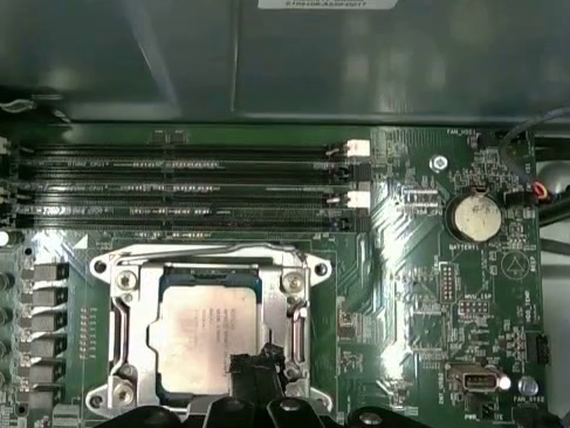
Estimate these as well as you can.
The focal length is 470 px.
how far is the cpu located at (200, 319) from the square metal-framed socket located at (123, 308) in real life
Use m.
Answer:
0.033
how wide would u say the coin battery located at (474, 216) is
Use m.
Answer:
0.023
